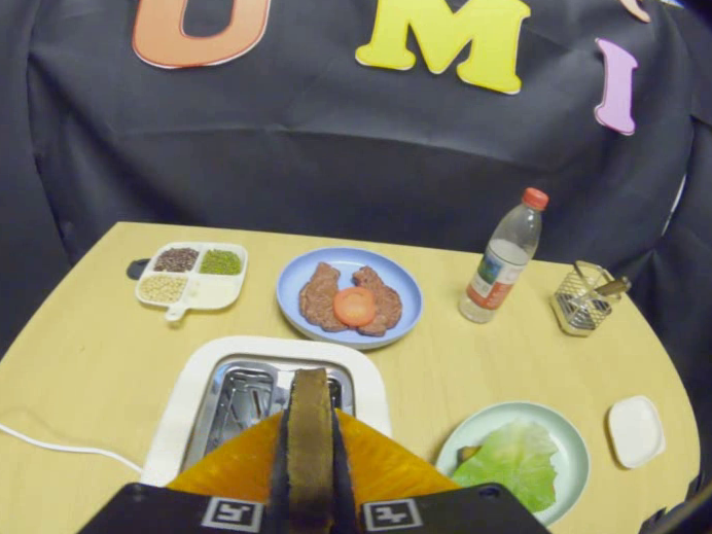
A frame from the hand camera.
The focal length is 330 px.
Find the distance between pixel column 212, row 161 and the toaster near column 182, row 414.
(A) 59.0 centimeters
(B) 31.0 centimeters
(A)
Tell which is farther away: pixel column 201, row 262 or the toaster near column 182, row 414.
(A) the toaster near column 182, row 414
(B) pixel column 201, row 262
(B)
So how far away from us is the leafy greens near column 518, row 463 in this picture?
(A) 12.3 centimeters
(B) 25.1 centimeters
(B)
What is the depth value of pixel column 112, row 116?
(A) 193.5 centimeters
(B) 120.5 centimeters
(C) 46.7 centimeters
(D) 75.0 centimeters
(C)
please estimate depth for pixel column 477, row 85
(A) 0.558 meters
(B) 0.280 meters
(A)
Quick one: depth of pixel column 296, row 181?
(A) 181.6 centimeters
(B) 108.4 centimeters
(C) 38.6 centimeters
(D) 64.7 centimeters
(D)
